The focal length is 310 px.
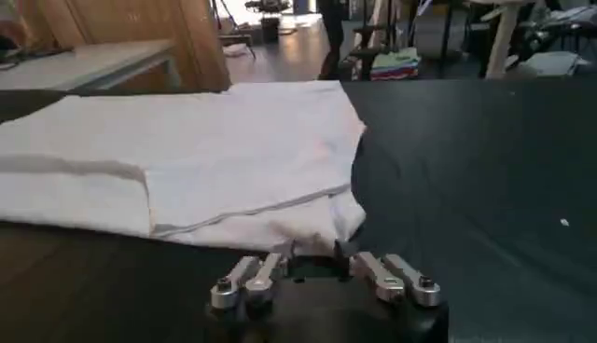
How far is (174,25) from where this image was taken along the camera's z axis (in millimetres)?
1356

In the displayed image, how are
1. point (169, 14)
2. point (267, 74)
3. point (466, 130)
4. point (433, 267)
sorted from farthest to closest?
point (267, 74)
point (169, 14)
point (466, 130)
point (433, 267)

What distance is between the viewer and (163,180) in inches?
12.31

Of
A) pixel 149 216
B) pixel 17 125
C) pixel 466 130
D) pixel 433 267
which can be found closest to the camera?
pixel 433 267

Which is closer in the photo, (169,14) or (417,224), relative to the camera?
(417,224)

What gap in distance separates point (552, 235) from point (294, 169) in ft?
0.72

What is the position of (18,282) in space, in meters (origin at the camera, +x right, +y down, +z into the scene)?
(-0.222, 0.084, 0.237)

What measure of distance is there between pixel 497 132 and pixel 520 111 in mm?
74

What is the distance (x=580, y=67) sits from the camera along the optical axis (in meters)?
2.33

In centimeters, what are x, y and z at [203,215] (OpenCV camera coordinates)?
(-8.5, 3.5, 26.7)

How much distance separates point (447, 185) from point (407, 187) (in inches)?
1.47

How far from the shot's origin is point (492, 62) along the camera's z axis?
1449 millimetres

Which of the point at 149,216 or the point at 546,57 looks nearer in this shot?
the point at 149,216

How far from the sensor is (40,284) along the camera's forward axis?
23.2 cm

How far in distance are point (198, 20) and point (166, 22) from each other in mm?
167

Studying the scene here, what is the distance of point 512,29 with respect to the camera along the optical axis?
1.35m

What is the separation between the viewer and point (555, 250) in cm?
21.0

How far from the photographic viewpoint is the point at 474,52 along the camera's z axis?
11.120 feet

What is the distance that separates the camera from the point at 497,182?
0.909 feet

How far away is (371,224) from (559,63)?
2.96m

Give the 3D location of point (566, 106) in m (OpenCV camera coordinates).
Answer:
(0.342, -0.089, 0.387)

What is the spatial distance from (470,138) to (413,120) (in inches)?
2.92

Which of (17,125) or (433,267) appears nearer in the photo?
(433,267)
